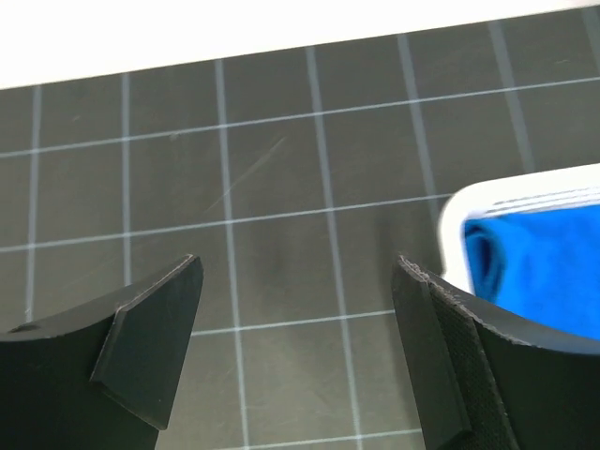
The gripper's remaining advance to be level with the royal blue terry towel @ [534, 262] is 8.6 centimeters.
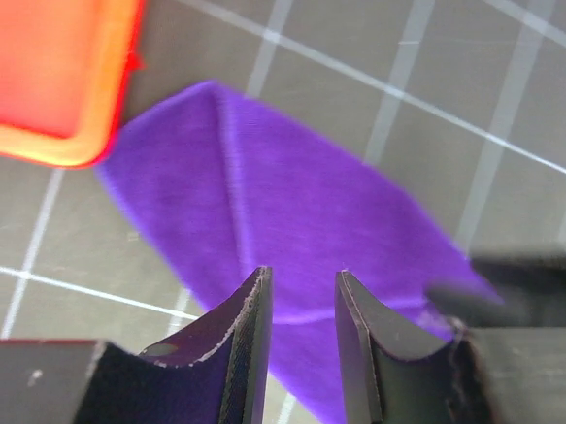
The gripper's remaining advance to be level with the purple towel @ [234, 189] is 12.4 centimeters.
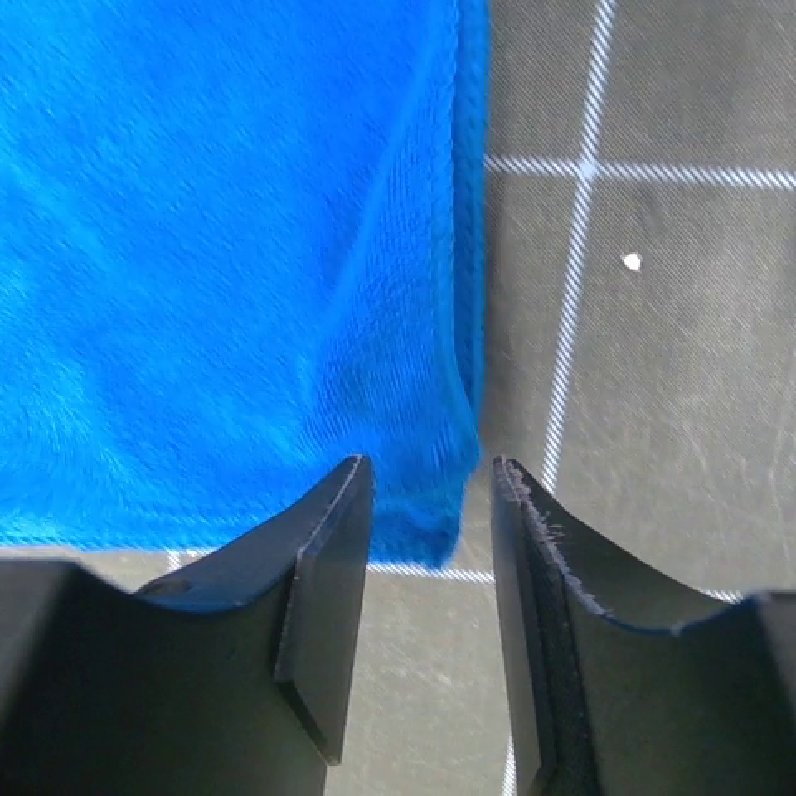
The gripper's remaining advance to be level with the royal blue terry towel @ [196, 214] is 4.6 centimeters.
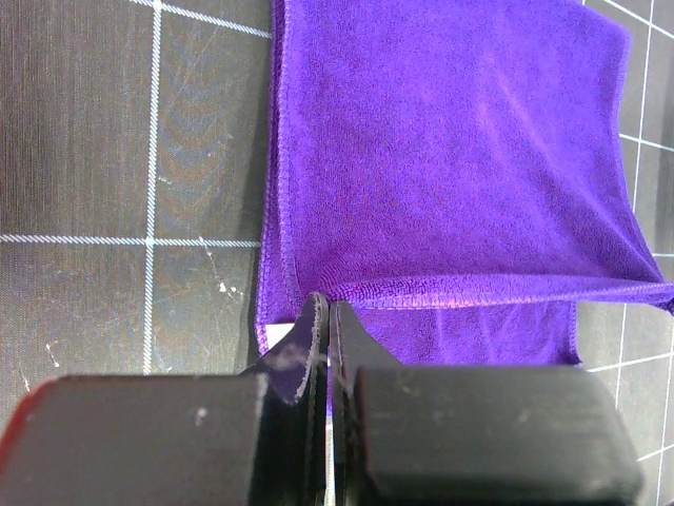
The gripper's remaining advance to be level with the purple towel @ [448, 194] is 12.0 centimeters.
